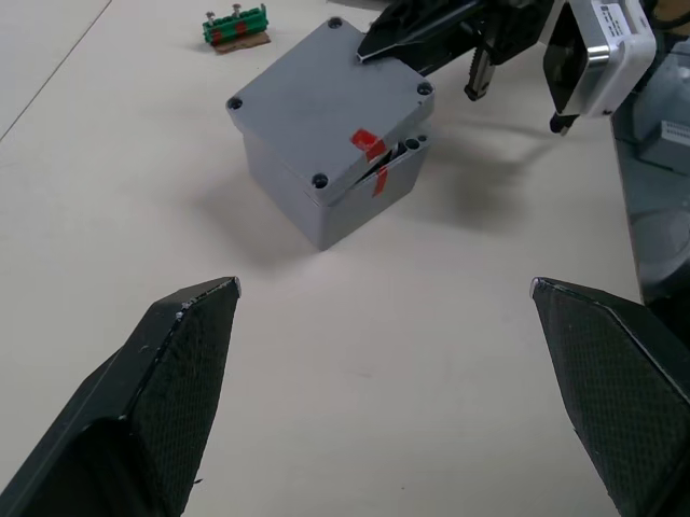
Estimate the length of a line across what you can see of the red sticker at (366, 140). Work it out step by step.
Physical size ≈ 1.5 cm
Endpoints: (357, 130), (379, 155)
Size in pixels = sqrt((379 - 357)^2 + (155 - 130)^2) = 33 px
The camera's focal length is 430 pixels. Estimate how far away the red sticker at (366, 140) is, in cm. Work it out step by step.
Depth = focal length * physical size / size in pixels = 430 * 1.5 / 33 = 19.5 cm
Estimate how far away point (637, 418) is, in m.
0.065
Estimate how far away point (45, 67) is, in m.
0.297
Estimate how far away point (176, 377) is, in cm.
6.8
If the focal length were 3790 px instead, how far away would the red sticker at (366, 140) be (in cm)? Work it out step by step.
Depth = focal length * physical size / size in pixels = 3790 * 1.5 / 33 = 172.3 cm
